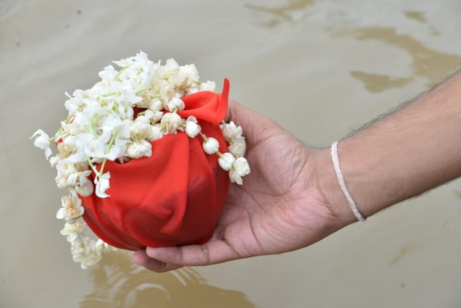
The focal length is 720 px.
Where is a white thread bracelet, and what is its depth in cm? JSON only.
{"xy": [342, 181], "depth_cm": 58.6}
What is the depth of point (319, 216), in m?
0.593
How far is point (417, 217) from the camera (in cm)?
74.4
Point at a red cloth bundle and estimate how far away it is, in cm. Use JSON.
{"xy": [166, 187], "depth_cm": 54.1}
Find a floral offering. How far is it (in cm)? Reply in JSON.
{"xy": [143, 158], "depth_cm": 53.7}
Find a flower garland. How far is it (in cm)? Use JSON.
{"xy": [126, 134], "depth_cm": 52.4}
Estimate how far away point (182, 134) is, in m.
0.549
